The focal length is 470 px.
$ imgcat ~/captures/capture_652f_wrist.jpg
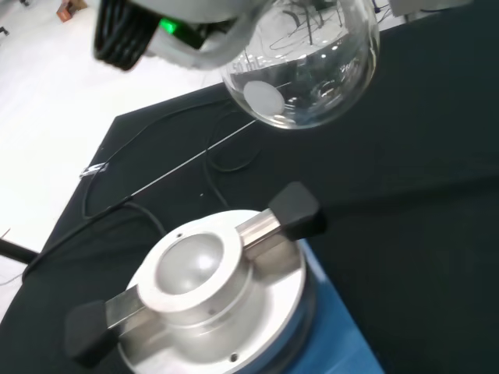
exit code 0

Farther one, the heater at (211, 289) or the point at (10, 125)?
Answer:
the point at (10, 125)
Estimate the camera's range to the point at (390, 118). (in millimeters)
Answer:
about 534 millimetres
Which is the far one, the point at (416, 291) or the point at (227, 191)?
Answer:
the point at (227, 191)
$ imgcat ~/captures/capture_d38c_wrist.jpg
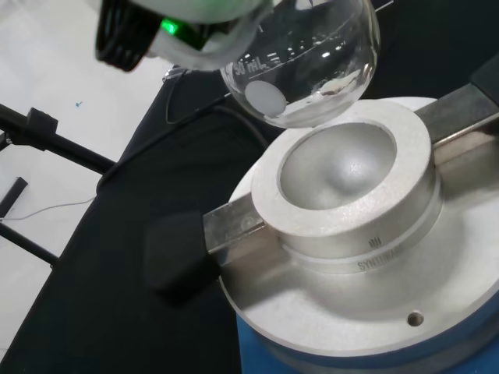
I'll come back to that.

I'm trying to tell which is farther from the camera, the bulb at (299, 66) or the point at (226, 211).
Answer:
the point at (226, 211)
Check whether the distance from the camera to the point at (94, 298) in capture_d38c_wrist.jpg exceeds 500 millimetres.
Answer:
no
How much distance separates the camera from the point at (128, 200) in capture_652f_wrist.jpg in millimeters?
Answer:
about 616 millimetres
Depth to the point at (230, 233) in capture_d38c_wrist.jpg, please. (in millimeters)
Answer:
about 207 millimetres
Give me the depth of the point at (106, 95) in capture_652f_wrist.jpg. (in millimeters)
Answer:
about 2921 millimetres
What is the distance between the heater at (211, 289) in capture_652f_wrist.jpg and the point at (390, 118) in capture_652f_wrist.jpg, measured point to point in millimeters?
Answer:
about 333 millimetres
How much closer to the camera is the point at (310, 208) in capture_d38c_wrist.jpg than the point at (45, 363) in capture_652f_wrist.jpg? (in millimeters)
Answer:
267 millimetres
